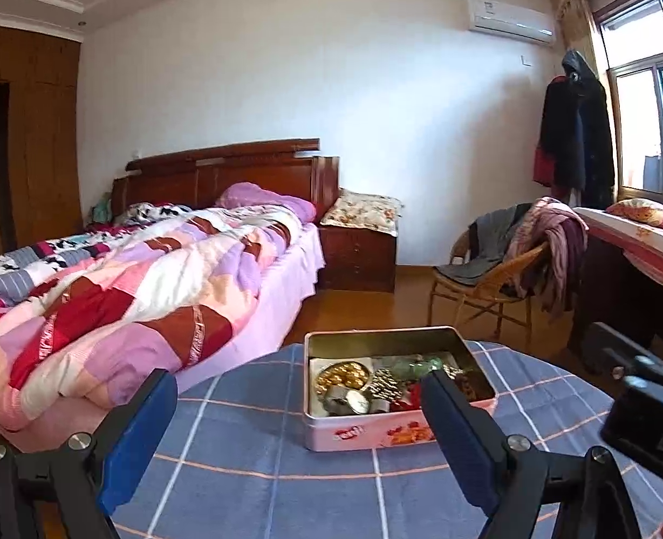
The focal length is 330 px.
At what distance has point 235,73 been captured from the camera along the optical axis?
7.667ft

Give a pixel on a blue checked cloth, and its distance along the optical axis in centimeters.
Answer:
(273, 497), 23.1 centimeters

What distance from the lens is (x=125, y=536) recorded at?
6.16 inches

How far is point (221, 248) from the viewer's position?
1.03 meters

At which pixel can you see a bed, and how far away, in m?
(122, 287), 0.787 m

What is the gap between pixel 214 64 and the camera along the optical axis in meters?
2.32

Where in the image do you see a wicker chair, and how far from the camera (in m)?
[494, 276], 1.128 m

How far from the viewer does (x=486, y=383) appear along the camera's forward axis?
318mm

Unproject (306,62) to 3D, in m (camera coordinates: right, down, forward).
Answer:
(-0.157, -1.648, 2.274)

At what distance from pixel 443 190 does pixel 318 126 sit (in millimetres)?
1086

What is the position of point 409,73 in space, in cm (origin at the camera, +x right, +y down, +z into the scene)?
(64.0, -152.2, 222.2)

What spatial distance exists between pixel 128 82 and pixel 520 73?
139.90 inches

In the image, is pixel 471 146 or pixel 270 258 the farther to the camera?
pixel 471 146

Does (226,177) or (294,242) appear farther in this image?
(226,177)

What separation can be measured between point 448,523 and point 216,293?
761mm

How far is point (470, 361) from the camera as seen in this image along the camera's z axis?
1.199 feet

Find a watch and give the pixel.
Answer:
(351, 400)

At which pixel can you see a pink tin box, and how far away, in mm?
(351, 435), 285 mm

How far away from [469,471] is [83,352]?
67.4 cm

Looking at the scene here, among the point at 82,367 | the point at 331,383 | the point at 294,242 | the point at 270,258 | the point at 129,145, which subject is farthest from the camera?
the point at 129,145

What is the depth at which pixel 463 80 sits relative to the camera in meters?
2.18

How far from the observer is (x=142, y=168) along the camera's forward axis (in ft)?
8.30
